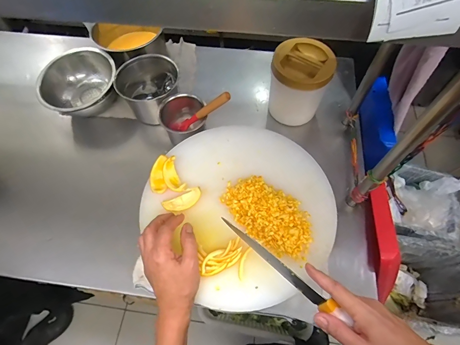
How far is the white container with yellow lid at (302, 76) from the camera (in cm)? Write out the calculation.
Edge pixels: (300, 37), (300, 125)
True size ~ 21.7 cm
Size in pixels = 125 - 37 = 88 px
Focal length ~ 280 px
Depth = focal length * true size / size in pixels = 280 * 21.7 / 88 = 69.0 cm
